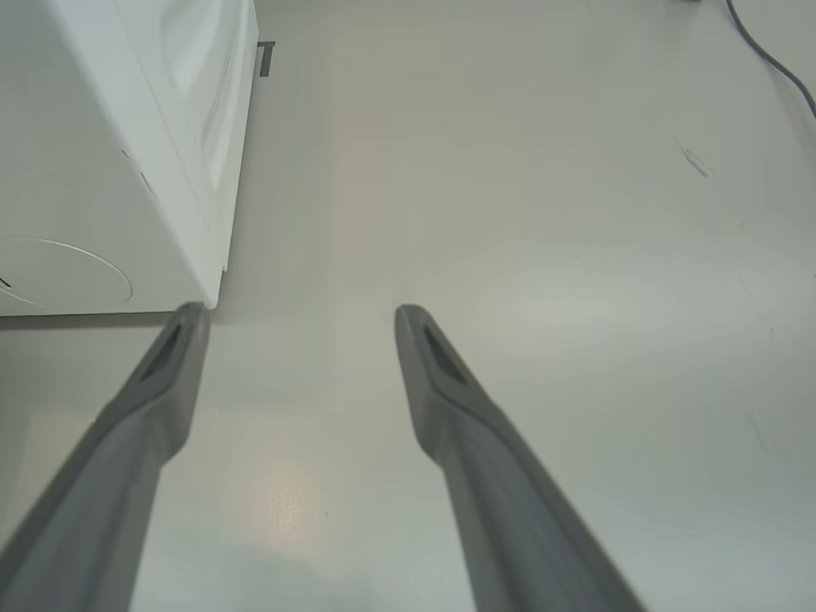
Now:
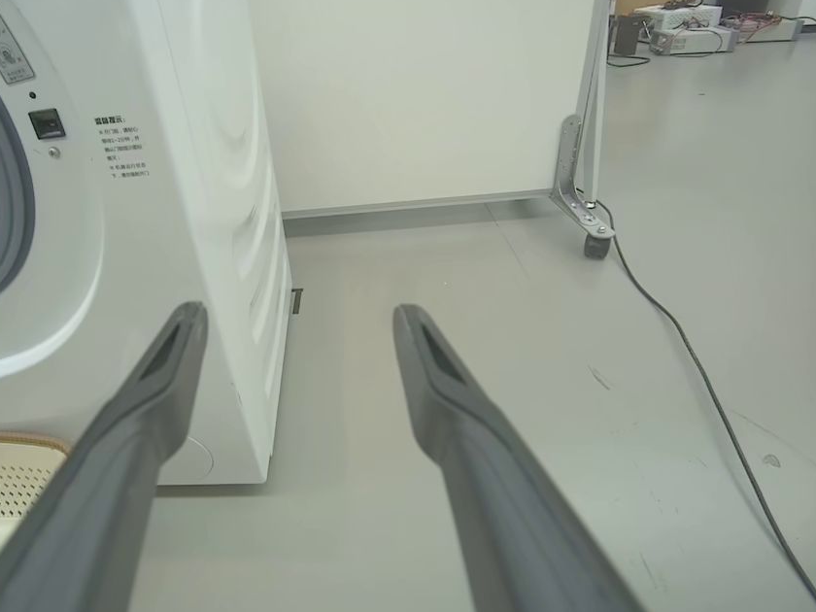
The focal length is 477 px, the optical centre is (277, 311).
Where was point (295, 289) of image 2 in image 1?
[263, 43]
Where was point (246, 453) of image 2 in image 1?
[181, 275]
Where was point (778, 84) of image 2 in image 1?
out of view
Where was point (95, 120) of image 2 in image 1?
out of view
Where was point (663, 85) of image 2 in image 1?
out of view
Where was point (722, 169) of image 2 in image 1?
out of view
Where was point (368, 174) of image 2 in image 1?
out of view
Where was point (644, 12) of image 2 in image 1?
out of view
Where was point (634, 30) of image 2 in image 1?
out of view
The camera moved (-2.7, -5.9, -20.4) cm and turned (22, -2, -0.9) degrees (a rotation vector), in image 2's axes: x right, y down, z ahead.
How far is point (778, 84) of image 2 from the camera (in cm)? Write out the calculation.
Same point in image 1: out of view, so can't triangulate
Estimated depth ≈ 163.5 cm
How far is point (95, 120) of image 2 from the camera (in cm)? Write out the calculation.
Same point in image 1: out of view, so can't triangulate
Estimated depth ≈ 33.5 cm
